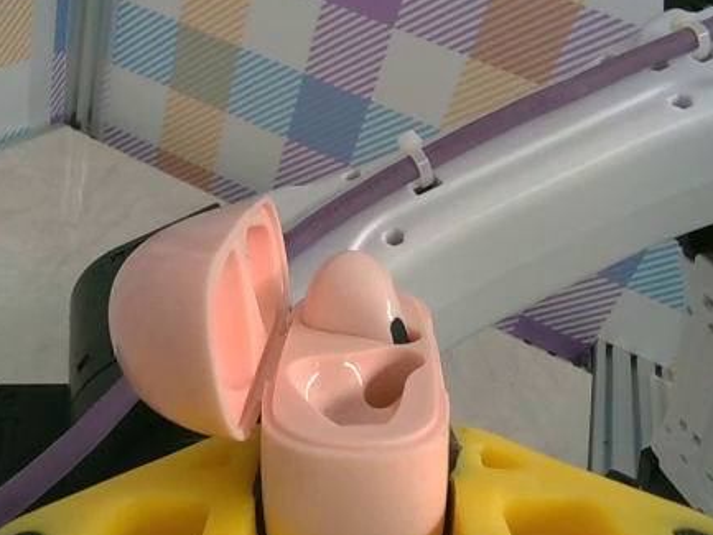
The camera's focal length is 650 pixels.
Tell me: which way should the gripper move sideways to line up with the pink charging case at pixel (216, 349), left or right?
left
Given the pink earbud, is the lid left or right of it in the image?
left
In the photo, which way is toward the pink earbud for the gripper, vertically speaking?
up
